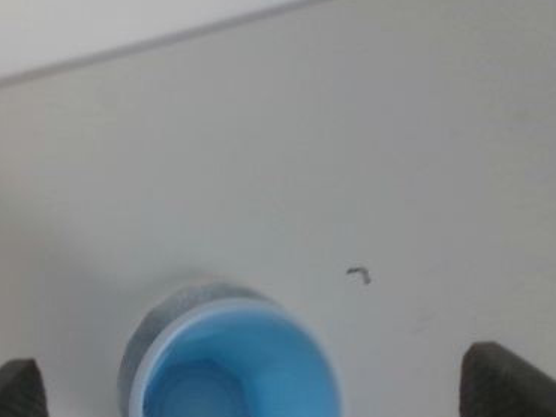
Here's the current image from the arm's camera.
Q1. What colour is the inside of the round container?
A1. The inside of the container is light blue.

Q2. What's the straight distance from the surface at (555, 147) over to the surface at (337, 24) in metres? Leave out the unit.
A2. 0.145

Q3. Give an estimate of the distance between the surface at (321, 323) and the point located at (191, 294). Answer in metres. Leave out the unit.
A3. 0.066

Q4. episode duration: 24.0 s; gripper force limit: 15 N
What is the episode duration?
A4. 24.0 s

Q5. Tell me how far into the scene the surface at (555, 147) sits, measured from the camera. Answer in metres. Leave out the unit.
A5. 0.403

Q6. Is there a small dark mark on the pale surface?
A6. Yes, there is.

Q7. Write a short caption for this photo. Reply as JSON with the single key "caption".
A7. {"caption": "A round, open container seen from above on a pale surface, with dark gripper tips at the lower edges"}

